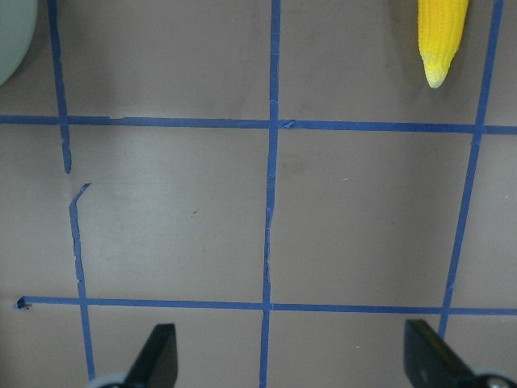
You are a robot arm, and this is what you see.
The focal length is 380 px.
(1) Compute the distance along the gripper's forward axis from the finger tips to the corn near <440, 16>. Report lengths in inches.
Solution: Approx. 9.0 inches
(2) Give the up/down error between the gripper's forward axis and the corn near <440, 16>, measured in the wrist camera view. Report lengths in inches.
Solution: Up 8.2 inches
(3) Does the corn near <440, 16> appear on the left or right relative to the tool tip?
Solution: Right
